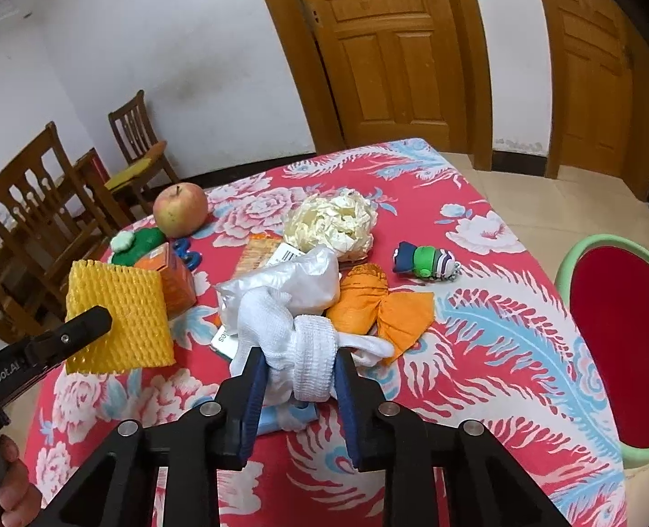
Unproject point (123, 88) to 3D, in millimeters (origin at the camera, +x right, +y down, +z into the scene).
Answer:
(-1385, -1302, 1312)

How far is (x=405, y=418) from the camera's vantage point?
0.07 m

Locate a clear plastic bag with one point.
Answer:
[291, 282]

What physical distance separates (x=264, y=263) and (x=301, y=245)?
34 millimetres

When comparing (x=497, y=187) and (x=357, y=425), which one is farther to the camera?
(x=497, y=187)

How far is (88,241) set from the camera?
81.6 centimetres

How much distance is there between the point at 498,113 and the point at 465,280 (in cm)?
138.2

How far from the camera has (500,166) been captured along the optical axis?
1.23m

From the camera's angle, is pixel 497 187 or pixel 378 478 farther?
pixel 497 187

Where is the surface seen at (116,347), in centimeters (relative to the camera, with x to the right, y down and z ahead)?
(-13.5, 5.3, 13.9)

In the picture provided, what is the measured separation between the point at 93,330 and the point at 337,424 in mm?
155

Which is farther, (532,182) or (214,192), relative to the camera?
(532,182)

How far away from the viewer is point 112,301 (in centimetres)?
14.9

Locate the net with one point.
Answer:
[121, 320]

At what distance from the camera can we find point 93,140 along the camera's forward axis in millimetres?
1633

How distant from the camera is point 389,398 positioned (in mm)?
141

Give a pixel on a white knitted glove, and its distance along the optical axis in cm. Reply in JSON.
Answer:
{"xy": [304, 345], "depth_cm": 11.3}

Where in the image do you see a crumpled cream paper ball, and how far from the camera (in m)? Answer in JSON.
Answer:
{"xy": [331, 225], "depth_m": 0.198}

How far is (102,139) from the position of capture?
1672 mm

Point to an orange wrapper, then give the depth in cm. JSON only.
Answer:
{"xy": [372, 304], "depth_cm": 16.7}

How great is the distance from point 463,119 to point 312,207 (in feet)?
5.18

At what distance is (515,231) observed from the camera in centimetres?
94.9
